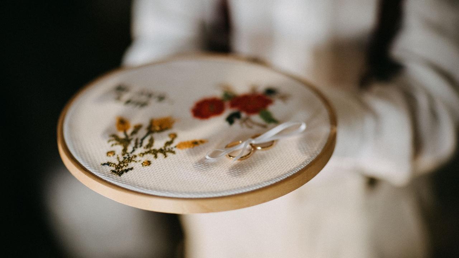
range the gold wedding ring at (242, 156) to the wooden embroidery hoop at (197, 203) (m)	0.052
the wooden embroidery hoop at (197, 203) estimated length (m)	0.174
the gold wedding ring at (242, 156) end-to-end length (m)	0.020
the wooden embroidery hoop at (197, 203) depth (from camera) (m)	0.270
